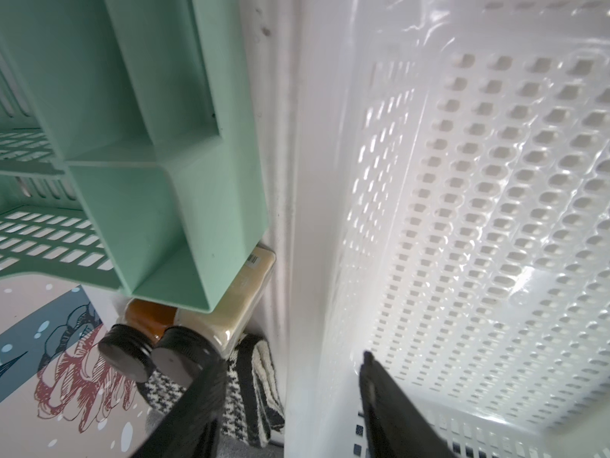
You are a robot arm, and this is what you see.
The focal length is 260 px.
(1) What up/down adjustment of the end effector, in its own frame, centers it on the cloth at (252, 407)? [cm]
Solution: The gripper's vertical error to the cloth at (252, 407), expressed in its own frame, is 21.9 cm down.
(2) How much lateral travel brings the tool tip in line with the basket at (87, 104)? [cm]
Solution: 10.1 cm left or so.
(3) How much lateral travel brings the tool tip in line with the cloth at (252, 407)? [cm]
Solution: 4.5 cm left or so.
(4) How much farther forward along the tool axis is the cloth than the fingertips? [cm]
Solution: The cloth: 11.6 cm.
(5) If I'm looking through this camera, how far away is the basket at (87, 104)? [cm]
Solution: The camera is 12.6 cm from the basket at (87, 104).
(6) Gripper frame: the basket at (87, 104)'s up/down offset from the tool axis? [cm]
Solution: Go 8.2 cm up.
